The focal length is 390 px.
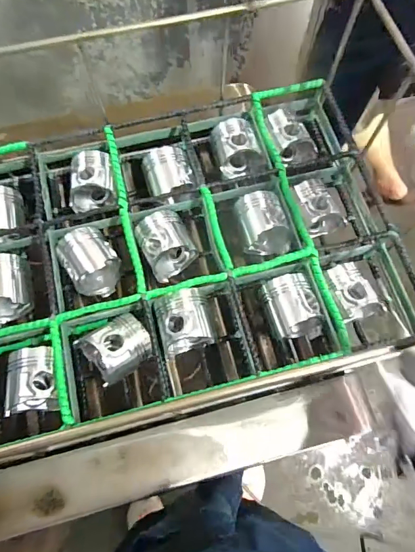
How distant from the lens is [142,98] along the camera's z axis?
3.832ft

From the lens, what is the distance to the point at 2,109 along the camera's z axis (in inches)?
38.96

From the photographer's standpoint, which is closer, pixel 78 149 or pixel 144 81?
pixel 78 149

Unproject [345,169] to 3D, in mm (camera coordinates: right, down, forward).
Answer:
(246, -190, 693)

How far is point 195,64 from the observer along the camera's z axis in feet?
4.00

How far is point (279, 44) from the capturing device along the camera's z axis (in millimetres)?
1256

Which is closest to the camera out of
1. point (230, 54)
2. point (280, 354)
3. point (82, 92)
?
point (280, 354)

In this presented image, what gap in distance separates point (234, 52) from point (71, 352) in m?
1.08

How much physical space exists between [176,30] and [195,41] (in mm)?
64

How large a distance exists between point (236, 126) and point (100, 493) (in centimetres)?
62.4

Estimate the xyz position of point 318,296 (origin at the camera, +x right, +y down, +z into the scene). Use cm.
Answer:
(17.0, 3.2, 59.7)

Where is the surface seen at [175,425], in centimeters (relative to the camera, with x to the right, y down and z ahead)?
(-4.7, 22.0, 57.3)

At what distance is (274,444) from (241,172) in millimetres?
463

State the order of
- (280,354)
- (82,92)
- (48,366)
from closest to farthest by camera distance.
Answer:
(48,366)
(280,354)
(82,92)

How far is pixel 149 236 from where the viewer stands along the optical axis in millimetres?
616

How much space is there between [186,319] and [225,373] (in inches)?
5.53

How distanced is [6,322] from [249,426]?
40.6cm

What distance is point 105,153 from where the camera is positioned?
69.6 cm

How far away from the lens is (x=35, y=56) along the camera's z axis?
3.260 ft

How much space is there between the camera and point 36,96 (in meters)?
1.04

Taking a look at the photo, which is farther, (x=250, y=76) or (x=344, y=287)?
(x=250, y=76)

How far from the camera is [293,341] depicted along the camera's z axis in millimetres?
648

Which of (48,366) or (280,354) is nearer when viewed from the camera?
(48,366)
